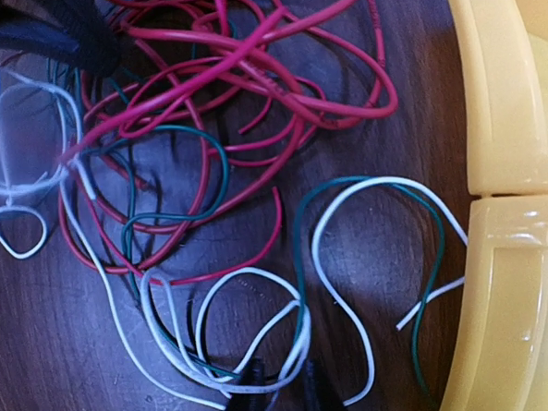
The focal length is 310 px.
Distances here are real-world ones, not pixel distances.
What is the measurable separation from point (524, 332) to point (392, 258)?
5.8 centimetres

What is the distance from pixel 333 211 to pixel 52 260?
128 mm

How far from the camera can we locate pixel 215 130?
0.405ft

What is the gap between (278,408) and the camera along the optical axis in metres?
0.11

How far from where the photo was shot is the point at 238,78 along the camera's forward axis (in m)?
0.10

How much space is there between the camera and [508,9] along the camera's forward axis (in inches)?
3.14

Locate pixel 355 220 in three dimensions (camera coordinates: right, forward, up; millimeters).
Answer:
(31, 117, -6)

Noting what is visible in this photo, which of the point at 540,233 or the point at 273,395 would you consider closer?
the point at 540,233

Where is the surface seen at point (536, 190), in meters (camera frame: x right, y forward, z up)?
(0.076, 0.069, 0.004)

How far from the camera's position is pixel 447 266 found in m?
0.11

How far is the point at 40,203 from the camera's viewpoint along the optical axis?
0.407ft

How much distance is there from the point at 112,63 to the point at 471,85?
123mm

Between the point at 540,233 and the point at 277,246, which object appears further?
the point at 277,246

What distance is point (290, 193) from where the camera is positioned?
11.9cm

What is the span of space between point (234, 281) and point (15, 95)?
166 mm

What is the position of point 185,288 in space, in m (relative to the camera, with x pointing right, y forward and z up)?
(-0.035, 0.116, -0.032)

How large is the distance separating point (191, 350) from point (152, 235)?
0.05 metres

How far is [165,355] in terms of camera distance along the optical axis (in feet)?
0.37

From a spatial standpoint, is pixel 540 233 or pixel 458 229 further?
pixel 458 229

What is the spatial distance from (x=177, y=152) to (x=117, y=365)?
0.316ft

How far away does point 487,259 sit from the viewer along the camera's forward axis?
79mm
